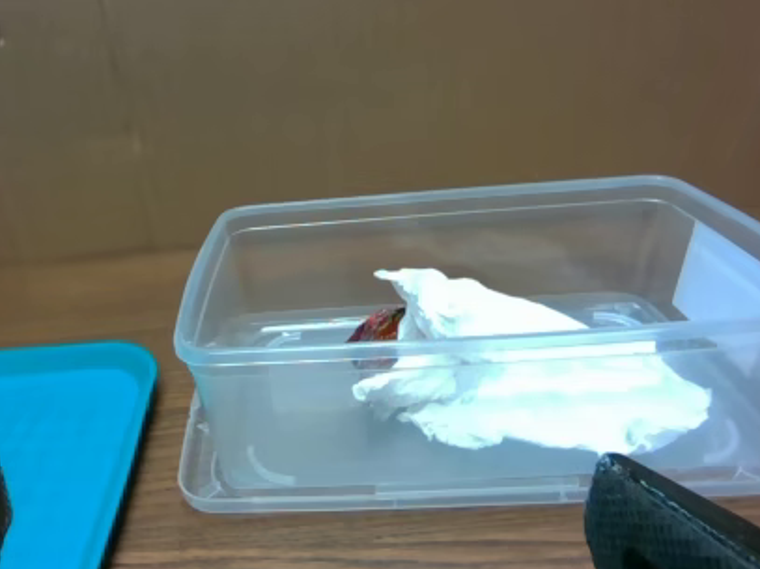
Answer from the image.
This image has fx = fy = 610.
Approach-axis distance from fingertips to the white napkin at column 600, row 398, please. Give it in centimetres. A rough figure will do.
21 cm

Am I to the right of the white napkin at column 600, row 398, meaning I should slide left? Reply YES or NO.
NO

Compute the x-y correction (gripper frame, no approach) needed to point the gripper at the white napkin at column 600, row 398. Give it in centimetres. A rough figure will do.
17 cm right; 14 cm down

